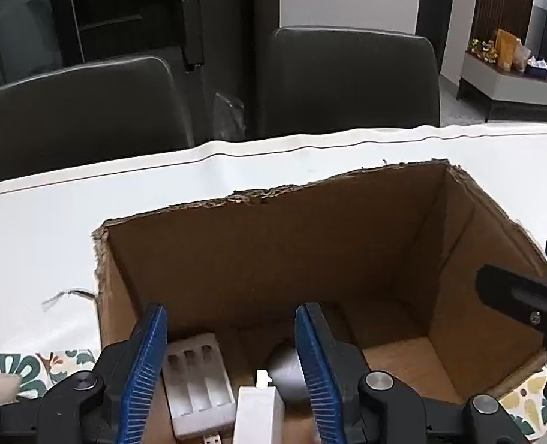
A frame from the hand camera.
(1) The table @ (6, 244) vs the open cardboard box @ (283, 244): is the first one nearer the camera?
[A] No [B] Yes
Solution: A
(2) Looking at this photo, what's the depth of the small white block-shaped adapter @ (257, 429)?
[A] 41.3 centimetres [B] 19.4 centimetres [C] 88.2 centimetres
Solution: B
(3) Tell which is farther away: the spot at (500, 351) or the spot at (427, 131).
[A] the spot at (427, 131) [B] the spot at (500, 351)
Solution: A
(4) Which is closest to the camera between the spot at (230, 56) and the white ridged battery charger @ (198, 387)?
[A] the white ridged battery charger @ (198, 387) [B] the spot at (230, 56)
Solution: A
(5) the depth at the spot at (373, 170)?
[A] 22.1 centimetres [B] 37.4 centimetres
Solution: A
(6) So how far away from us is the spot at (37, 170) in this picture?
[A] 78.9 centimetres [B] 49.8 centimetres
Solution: B
